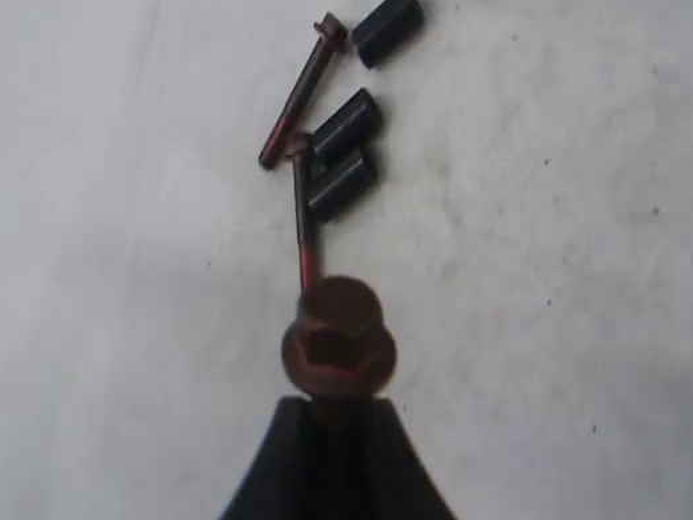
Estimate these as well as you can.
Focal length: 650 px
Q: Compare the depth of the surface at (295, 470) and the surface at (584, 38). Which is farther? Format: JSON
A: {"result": "surface at (584, 38)"}
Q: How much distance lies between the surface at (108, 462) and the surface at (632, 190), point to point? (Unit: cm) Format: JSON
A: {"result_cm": 29.5}
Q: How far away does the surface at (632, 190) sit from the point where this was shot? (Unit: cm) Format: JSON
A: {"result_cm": 24.1}
